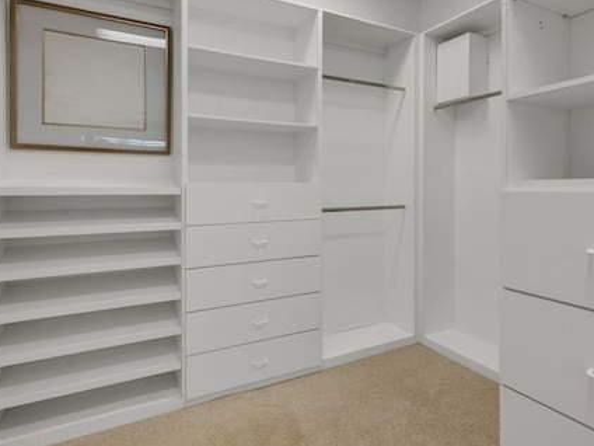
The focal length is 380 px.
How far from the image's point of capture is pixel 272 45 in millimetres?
2250

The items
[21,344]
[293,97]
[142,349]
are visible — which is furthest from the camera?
[293,97]

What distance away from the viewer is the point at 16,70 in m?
1.70

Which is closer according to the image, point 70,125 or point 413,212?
point 70,125

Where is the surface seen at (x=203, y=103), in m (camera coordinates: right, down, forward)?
(-0.52, -0.67, 2.09)

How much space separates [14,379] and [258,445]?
1.08 metres

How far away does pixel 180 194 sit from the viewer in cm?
178

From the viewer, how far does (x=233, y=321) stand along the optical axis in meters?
1.92

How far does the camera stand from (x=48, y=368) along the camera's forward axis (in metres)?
1.76

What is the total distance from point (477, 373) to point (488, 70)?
1.78 m

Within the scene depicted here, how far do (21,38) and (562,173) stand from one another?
2378 millimetres

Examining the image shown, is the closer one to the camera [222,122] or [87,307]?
[87,307]

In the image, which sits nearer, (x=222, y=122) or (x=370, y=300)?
(x=222, y=122)

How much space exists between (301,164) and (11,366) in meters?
1.73

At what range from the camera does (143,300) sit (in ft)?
5.69

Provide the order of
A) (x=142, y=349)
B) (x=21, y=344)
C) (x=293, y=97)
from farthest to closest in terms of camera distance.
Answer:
(x=293, y=97)
(x=142, y=349)
(x=21, y=344)

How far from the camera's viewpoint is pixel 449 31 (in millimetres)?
2270

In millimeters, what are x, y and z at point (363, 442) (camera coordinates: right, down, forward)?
(275, 892, 1586)

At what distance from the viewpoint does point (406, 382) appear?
2050mm

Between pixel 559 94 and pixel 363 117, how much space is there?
58.1 inches

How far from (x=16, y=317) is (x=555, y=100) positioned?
7.15 feet

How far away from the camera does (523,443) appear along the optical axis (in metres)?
1.15

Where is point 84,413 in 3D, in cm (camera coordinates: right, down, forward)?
(-92, 82, 171)
